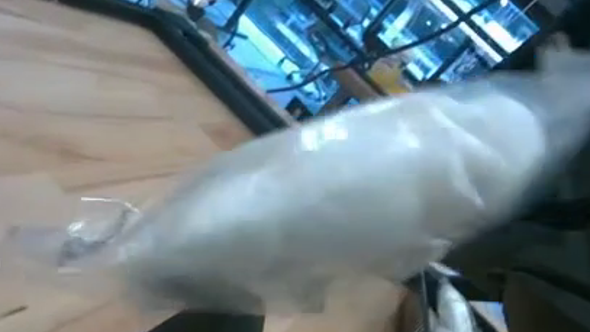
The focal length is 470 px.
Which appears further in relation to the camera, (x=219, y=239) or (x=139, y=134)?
(x=139, y=134)

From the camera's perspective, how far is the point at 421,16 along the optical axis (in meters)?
4.15

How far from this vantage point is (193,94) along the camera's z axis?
59.6 centimetres

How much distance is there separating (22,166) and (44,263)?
0.08 meters

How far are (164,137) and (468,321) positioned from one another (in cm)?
33.9

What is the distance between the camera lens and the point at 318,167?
77 mm

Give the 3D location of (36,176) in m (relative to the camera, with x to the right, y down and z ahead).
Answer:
(-0.158, 0.007, 0.309)

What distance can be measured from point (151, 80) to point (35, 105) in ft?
0.61

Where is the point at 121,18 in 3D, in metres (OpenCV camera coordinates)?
(-0.212, -0.181, 0.627)

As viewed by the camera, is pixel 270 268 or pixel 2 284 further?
pixel 2 284

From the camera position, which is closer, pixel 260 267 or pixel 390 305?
pixel 260 267

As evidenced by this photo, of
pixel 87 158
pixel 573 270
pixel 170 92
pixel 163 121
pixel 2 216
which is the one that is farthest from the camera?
pixel 170 92

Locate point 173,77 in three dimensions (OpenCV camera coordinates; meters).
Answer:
(-0.143, -0.105, 0.595)

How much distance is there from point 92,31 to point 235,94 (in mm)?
179

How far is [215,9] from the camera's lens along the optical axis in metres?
3.68

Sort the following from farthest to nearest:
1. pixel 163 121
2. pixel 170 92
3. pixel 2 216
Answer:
pixel 170 92 → pixel 163 121 → pixel 2 216

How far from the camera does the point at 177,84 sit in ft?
1.92

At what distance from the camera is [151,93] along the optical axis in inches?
20.45

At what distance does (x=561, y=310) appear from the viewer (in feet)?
0.25

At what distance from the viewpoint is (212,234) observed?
0.07m

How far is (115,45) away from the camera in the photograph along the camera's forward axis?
1.815ft

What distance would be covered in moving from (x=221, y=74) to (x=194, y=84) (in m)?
0.05

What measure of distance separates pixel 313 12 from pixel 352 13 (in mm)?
353
